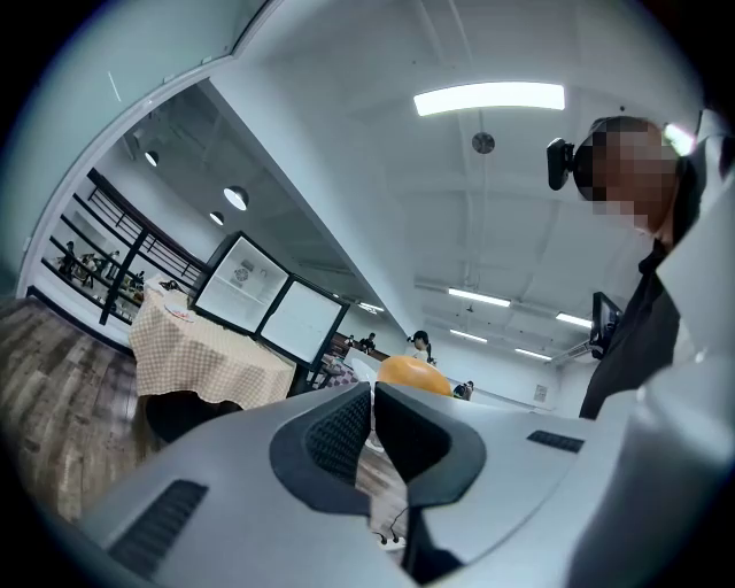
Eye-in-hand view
Tell me the distance between the camera and the spot at pixel (530, 320). No need to be exact.
Answer:
3.7 metres.
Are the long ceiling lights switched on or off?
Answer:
Switched on
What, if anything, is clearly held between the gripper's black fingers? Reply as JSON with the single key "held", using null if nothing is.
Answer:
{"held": null}
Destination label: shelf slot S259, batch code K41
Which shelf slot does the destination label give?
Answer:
The label gives shelf slot S259.
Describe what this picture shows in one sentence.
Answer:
A fisheye view past a gripper's black fingers shows a bright room with a checked cloth-covered table, a rounded orange object, and several people, one of them close by on the right with a blurred face.
Is the distance from the camera to the spot at pixel (249, 179) smaller than the distance from the camera to the spot located at (411, 373)? Answer yes or no.
Answer:
No.
What is the distance between the camera and the spot at pixel (320, 144)? No need to be exact.
Answer:
1.7 metres.
